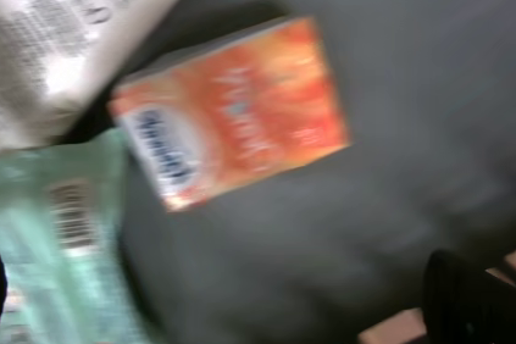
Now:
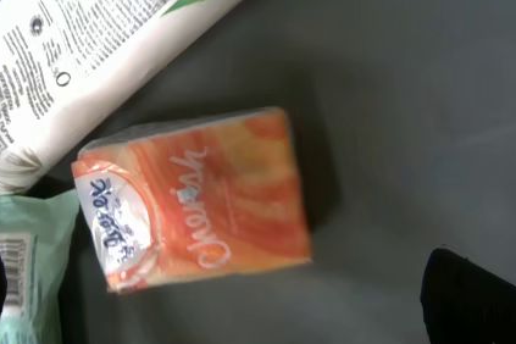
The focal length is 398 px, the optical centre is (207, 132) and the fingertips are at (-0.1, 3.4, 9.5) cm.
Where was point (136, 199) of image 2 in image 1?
[186, 123]
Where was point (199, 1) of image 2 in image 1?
out of view
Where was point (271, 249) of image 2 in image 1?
[315, 142]
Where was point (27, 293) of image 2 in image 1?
[97, 230]
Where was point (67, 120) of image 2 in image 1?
[105, 58]
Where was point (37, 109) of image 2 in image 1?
[75, 51]
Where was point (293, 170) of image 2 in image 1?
[328, 68]
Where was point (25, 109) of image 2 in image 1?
[59, 53]
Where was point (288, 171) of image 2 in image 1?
[324, 70]
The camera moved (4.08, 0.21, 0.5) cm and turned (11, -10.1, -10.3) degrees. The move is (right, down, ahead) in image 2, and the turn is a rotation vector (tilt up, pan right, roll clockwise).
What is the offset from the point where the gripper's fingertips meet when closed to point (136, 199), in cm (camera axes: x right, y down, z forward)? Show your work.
In image 1: (186, 123)
Lens distortion: small
Without the rotation = (186, 123) rotated by (-11, 10.1, 10.3) degrees = (251, 203)
Parallax in x = 251 - 136 = 115 px
Pixels from centre = 251 - 207 = 44 px
Depth = (focal length * move right - pixels from centre * move ahead) / parallax = (398 * 4.08 - 44 * 0.5) / 115 = (1623.84 - 22) / 115 = 1601.84 / 115 = 13.9 cm
Right of the camera = (x - centre x) * depth / focal length = (136 - 207) * 13.9 / 398 = -2.5 cm
Down from the camera = (y - centre y) * depth / focal length = (199 - 132) * 13.9 / 398 = 2.3 cm
Offset = (right, down, depth) - fingertips = (-2.5, 2.3, 13.9) - (-0.1, 3.4, 9.5) = (-2.4, -1.1, 4.4) cm
Between the fingers? no
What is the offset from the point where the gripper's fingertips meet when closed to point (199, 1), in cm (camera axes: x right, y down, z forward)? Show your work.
In image 1: out of view, so can't triangulate
Depth by eye ~ 12.4 cm
Right of the camera = (x - centre x) * depth / focal length = (199 - 207) * 12.4 / 398 = -0.2 cm
Down from the camera = (y - centre y) * depth / focal length = (1 - 132) * 12.4 / 398 = -4.1 cm
Offset = (right, down, depth) - fingertips = (-0.2, -4.1, 12.4) - (-0.1, 3.4, 9.5) = (-0.1, -7.5, 2.9) cm
Between the fingers? no
